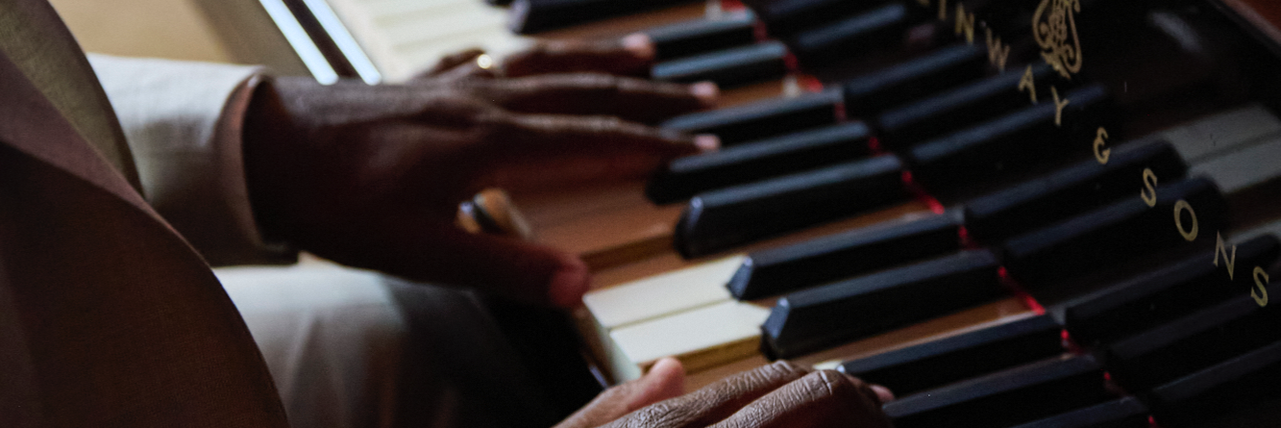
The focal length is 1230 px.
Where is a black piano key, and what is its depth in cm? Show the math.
Location: (879, 301)
Opposite edges: (761, 335), (997, 268)
Apparent size = sqrt((997 - 761)^2 + (335 - 268)^2) = 245 px
Physical size ≈ 7.7 cm
Distance = focal length * physical size / apparent size = 1230 * 7.7 / 245 = 38.7 cm
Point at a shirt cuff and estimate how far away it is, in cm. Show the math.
Location: (192, 149)
Opposite edges: (146, 59), (246, 262)
Apparent size = sqrt((246 - 146)^2 + (262 - 59)^2) = 226 px
Physical size ≈ 8.4 cm
Distance = focal length * physical size / apparent size = 1230 * 8.4 / 226 = 45.7 cm
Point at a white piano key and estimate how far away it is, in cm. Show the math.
Location: (662, 293)
Opposite edges: (592, 313), (742, 263)
Apparent size = sqrt((742 - 592)^2 + (313 - 263)^2) = 158 px
Physical size ≈ 5.2 cm
Distance = focal length * physical size / apparent size = 1230 * 5.2 / 158 = 40.5 cm
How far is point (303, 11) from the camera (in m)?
0.544
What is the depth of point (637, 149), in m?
0.457
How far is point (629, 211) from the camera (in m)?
0.450
